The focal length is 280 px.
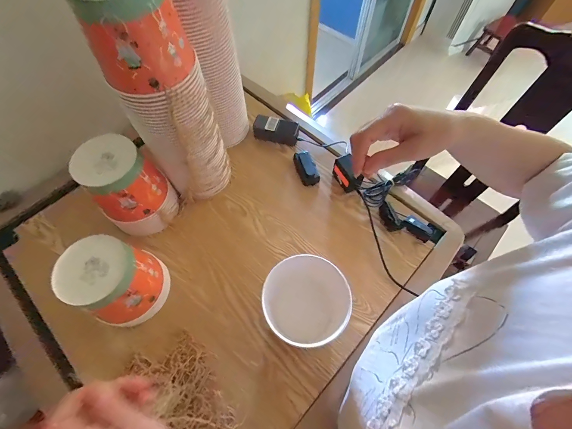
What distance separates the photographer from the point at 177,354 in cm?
57.4

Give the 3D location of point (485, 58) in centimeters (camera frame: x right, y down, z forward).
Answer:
(153.2, -119.8, 216.0)

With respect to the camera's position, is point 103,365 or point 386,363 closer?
point 386,363

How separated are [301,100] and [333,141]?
0.485 meters

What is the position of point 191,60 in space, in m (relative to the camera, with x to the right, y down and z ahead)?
(-0.164, -0.268, 0.492)

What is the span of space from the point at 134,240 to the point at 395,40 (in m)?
2.509

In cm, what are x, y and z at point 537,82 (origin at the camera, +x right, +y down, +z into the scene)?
(76.9, -40.2, 86.0)

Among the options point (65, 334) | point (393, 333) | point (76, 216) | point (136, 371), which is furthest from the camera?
point (76, 216)

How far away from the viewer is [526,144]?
337 mm

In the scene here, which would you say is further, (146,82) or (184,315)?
(184,315)

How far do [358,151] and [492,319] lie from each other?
7.87 inches

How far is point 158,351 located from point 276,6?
1616mm

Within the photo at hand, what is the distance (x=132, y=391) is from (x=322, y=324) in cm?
41.6

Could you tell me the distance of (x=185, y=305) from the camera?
24.69 inches

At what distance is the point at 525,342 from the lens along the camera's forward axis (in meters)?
0.218

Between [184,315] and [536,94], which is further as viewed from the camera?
[536,94]

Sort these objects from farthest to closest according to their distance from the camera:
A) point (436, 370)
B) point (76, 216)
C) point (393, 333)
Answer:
point (76, 216) > point (393, 333) > point (436, 370)

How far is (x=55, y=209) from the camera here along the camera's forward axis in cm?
74.2

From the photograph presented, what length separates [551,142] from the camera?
0.339 metres

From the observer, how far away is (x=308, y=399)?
551mm

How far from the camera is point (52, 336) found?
1.976 feet

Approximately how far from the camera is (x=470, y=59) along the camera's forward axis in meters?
2.192

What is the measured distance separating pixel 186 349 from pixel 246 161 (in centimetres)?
50.2
